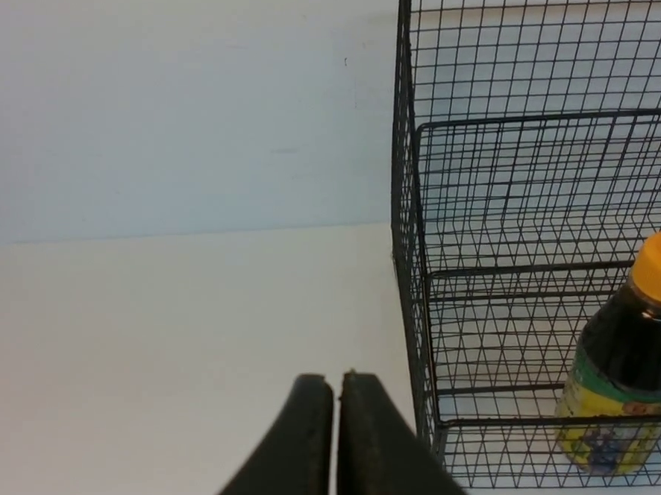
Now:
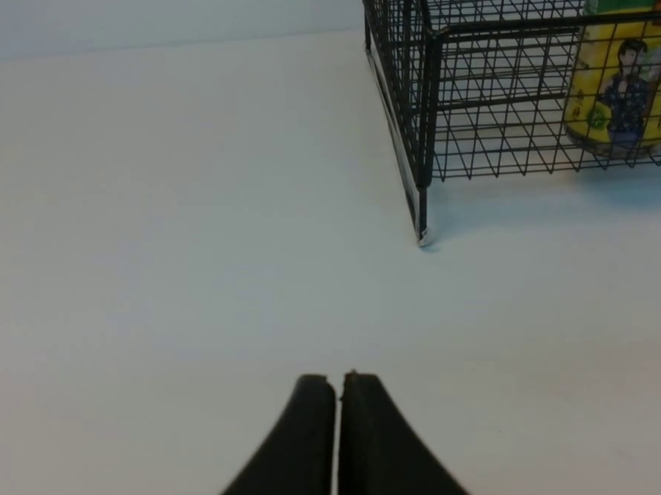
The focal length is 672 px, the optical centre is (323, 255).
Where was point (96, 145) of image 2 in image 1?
[156, 361]
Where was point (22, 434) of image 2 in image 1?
out of view
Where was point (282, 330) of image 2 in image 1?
out of view
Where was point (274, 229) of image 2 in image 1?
hidden
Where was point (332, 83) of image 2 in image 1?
[362, 290]
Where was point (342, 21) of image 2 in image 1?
[374, 215]
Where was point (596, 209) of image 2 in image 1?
[582, 479]
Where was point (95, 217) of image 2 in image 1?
[155, 454]
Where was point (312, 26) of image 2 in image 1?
[348, 218]
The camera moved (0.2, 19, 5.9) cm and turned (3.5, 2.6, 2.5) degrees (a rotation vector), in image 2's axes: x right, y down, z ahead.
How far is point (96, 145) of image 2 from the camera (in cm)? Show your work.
In image 1: (156, 361)
Lens distortion: small
Corrected for the turn = (156, 361) rotated by (-3.5, -2.6, -2.5) degrees = (127, 413)
Shift in y = 413 − 145 = 268 px
Pixels from centre = 413 − 255 = 158 px
Depth = (focal length × move down − pixels from centre × move ahead) / shift = (672 × 19 − 158 × 5.9) / 268 = (12768 − 932.2) / 268 = 11835.8 / 268 = 44.2 cm
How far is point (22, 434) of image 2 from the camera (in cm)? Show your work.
In image 1: out of view, so can't triangulate
Depth by eye ≈ 27.7 cm
